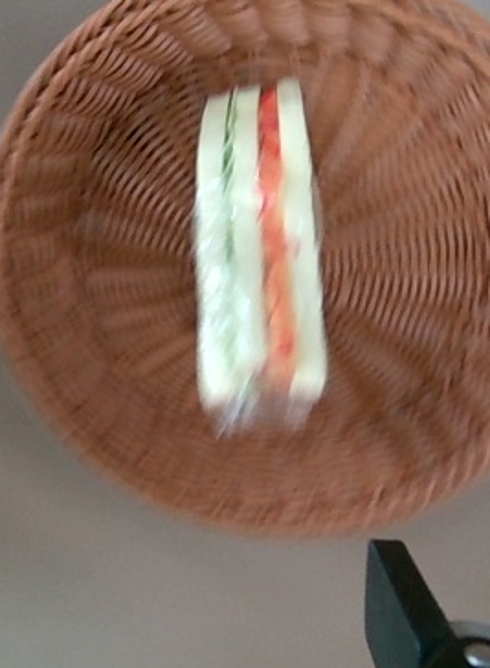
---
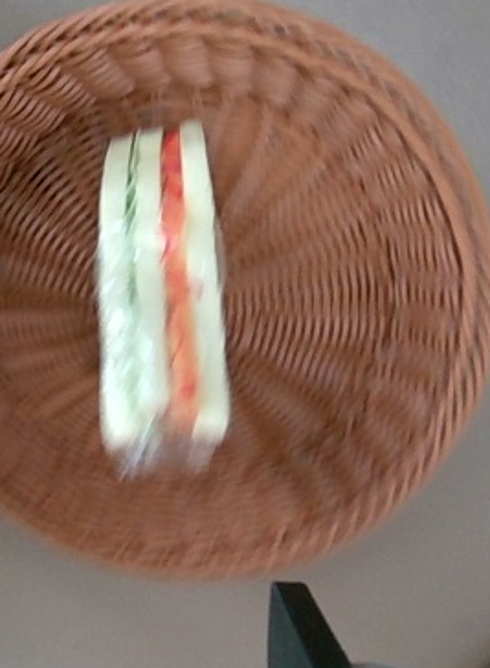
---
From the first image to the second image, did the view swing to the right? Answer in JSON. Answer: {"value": "yes"}
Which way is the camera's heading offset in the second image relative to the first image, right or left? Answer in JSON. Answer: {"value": "right"}
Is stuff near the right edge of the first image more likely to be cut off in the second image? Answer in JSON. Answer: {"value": "no"}
